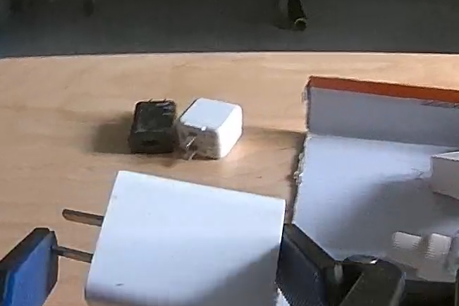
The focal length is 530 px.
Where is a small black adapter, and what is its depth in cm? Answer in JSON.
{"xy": [155, 126], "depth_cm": 40.6}
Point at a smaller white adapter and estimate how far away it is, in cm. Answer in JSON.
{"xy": [213, 126], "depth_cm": 38.5}
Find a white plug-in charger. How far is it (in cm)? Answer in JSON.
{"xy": [185, 266], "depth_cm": 11.0}
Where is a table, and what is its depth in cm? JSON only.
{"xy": [44, 104], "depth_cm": 48.8}
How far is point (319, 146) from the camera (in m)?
0.389
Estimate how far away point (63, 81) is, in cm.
51.9
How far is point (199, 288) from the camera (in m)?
0.108
